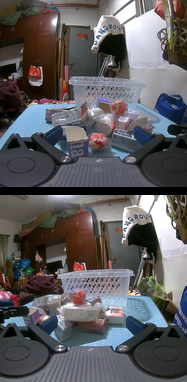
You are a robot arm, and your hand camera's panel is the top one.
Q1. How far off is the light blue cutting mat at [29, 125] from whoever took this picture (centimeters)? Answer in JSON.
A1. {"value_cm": 28.9}

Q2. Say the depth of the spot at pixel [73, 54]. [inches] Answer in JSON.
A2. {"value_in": 105.3}

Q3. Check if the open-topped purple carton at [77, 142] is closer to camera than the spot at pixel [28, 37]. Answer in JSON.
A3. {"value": true}

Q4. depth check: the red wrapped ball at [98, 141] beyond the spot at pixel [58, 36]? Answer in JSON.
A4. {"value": false}

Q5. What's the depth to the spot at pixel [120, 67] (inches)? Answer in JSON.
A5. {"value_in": 63.2}

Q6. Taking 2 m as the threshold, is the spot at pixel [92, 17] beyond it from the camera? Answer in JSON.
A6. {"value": true}

